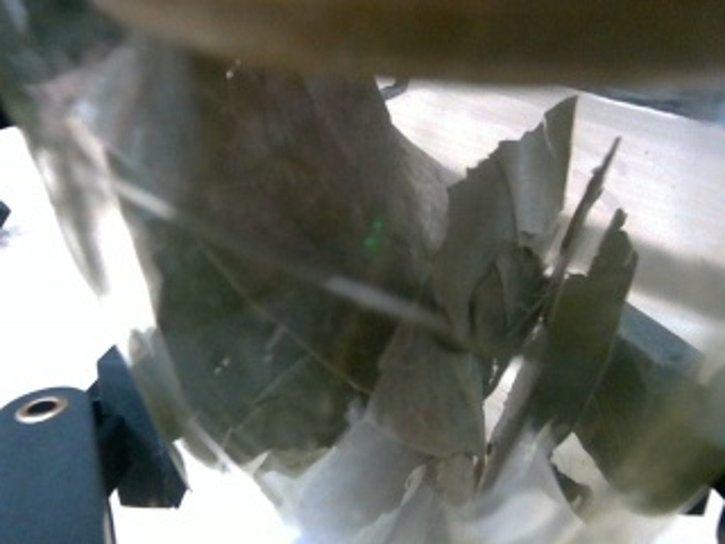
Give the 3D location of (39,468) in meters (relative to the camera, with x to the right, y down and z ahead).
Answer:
(-0.037, 0.023, 0.055)

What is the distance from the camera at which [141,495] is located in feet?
0.23

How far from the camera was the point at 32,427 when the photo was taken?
0.201 feet

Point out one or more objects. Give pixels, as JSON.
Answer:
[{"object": "jar", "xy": [345, 282]}]

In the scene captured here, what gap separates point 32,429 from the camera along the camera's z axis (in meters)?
0.06

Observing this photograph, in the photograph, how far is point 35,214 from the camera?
28.7 centimetres

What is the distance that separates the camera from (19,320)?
0.22 meters

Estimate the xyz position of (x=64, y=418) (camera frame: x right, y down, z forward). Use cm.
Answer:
(-3.9, 1.9, 6.4)

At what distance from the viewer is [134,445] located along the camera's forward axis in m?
0.07

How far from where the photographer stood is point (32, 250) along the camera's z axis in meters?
0.26

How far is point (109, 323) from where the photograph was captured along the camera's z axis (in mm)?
225
